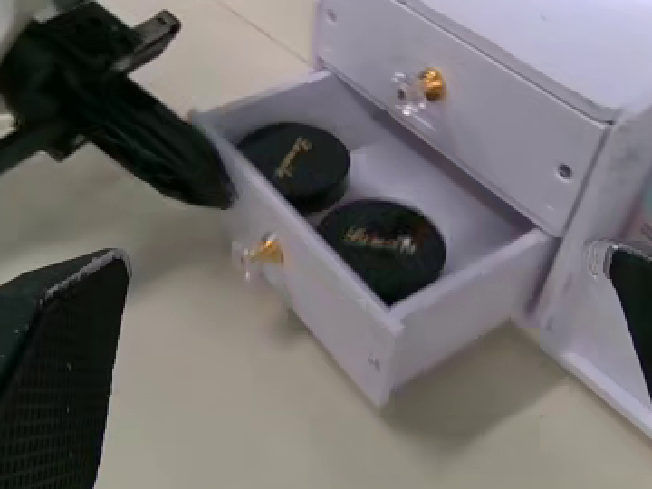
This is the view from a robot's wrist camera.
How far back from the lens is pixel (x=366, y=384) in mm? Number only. 279
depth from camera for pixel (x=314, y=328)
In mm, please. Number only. 296
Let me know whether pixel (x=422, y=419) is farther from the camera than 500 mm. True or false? false
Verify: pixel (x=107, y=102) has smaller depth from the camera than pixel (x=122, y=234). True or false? true
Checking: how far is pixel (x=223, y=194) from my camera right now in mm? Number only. 300
